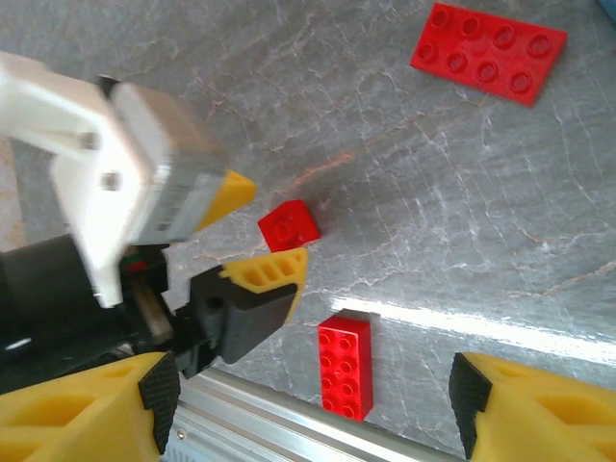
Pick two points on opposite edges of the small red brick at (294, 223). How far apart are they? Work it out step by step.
True span ≈ 3.8 cm
Edge pixels: (264, 239), (311, 215)
Span in pixels = sqrt((311 - 264)^2 + (239 - 215)^2) = 53 px
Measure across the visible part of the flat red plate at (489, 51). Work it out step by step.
True span ≈ 6.4 cm
Edge pixels: (424, 28), (551, 70)
Span in pixels = sqrt((551 - 424)^2 + (70 - 28)^2) = 134 px
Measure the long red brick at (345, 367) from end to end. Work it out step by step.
True span ≈ 6.8 cm
Edge pixels: (344, 315), (347, 416)
Span in pixels = sqrt((347 - 344)^2 + (416 - 315)^2) = 101 px
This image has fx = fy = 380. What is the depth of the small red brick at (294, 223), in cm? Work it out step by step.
Depth = focal length * true span / span in pixels = 380 * 3.8 / 53 = 27.2 cm
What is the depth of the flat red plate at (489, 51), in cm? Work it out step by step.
Depth = focal length * true span / span in pixels = 380 * 6.4 / 134 = 18.1 cm
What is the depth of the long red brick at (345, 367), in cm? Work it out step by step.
Depth = focal length * true span / span in pixels = 380 * 6.8 / 101 = 25.6 cm
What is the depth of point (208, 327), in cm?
16.1
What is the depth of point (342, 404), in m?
0.259
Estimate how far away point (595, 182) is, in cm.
17.8
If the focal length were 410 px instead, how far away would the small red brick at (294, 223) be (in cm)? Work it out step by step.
Depth = focal length * true span / span in pixels = 410 * 3.8 / 53 = 29.4 cm
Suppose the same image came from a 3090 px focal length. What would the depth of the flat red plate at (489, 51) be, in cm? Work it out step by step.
Depth = focal length * true span / span in pixels = 3090 * 6.4 / 134 = 147.6 cm
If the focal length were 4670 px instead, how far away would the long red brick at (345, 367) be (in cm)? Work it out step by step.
Depth = focal length * true span / span in pixels = 4670 * 6.8 / 101 = 314.4 cm
